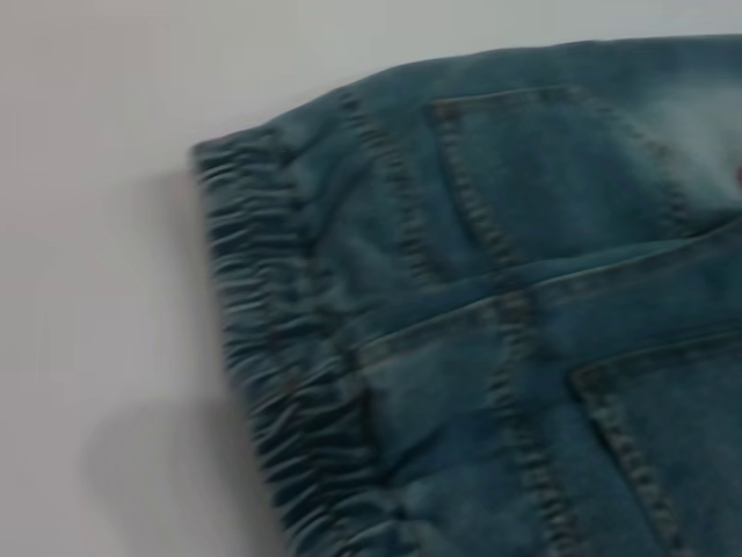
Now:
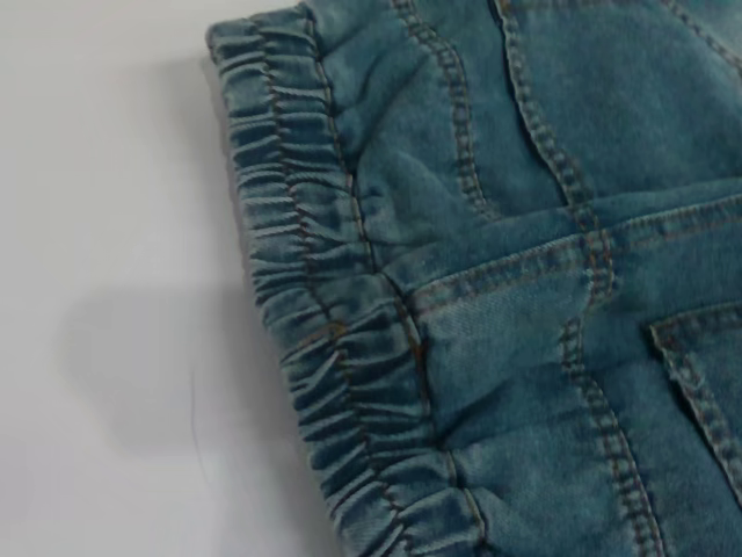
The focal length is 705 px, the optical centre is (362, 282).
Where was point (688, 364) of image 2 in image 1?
[606, 405]
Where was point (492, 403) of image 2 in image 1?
[430, 444]
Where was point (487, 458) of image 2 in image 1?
[426, 493]
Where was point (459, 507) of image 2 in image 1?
[399, 536]
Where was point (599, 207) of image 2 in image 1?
[517, 273]
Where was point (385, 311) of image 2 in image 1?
[332, 368]
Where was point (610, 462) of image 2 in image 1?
[535, 491]
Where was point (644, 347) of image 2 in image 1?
[566, 391]
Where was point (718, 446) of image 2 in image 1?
[633, 474]
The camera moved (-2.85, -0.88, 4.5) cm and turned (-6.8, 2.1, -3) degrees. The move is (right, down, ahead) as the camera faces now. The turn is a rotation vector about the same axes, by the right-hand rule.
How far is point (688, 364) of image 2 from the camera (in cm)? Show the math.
In image 1: (606, 405)
Lens distortion: small
With the camera's turn undone = (606, 405) rotated by (6.8, -2.1, 3) degrees = (570, 331)
Disparity in x = 570 - 688 = -118 px
Pixels from centre = 570 - 362 = 208 px
Depth = (focal length · move right - pixels from centre · move ahead) / disparity = (705 · (-2.85) - 208 · 4.5) / (-118) = (-2009.25 - 936) / (-118) = -2945.25 / (-118) = 25.0 cm
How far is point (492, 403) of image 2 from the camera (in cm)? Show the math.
In image 1: (430, 444)
Lens distortion: small
With the camera's turn undone = (430, 444) rotated by (6.8, -2.1, 3) degrees = (397, 360)
Disparity in x = 397 - 492 = -95 px
Pixels from centre = 397 - 362 = 35 px
Depth = (focal length · move right - pixels from centre · move ahead) / disparity = (705 · (-2.85) - 35 · 4.5) / (-95) = (-2009.25 - 157.5) / (-95) = -2166.75 / (-95) = 22.8 cm
